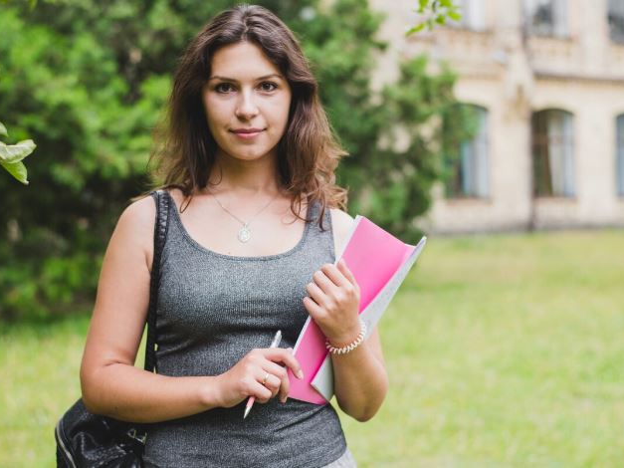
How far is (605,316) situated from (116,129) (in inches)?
211

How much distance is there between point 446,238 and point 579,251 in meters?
4.07

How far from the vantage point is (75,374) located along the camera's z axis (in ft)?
20.1

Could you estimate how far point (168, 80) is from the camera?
26.6ft

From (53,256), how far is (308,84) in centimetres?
676

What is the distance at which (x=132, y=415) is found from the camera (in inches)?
66.6

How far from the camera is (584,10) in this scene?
872 inches

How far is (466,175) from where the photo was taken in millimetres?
20980

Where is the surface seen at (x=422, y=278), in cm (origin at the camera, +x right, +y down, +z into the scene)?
(167, 67, 1209)

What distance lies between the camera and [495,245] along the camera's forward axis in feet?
58.9

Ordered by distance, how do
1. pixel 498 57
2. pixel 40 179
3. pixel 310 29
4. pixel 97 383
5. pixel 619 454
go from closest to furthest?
pixel 97 383 < pixel 619 454 < pixel 40 179 < pixel 310 29 < pixel 498 57

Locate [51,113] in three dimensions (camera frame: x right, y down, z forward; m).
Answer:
(-2.29, -1.06, 7.11)

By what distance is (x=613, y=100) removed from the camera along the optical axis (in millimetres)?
22608

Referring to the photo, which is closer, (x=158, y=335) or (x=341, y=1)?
(x=158, y=335)

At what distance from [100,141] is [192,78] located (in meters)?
5.75

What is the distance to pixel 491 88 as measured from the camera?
20.9 m

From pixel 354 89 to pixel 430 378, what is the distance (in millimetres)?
4660

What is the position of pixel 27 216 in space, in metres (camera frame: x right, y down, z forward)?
(-2.86, -0.18, 8.16)

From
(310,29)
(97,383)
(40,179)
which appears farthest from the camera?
(310,29)

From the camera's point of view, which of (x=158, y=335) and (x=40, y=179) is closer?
(x=158, y=335)

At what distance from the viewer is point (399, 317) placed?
340 inches

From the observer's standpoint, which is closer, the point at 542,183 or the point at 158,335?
the point at 158,335

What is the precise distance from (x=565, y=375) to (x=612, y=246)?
39.7 ft
